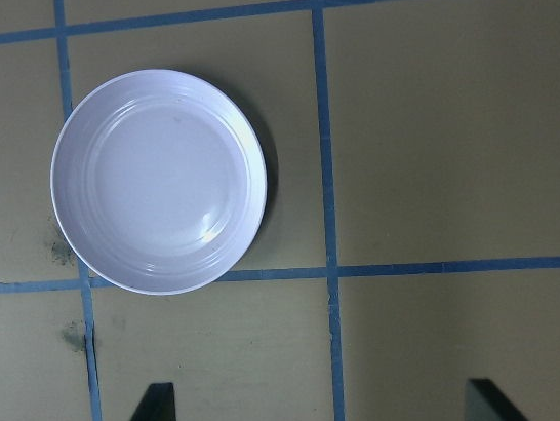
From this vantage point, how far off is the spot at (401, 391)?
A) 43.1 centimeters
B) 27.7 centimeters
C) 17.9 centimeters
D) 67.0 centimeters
A) 43.1 centimeters
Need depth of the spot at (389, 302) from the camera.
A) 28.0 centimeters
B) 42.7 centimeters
B) 42.7 centimeters
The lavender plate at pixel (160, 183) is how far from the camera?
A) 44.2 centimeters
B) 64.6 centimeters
A) 44.2 centimeters
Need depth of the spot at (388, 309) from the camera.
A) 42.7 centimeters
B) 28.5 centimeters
A) 42.7 centimeters
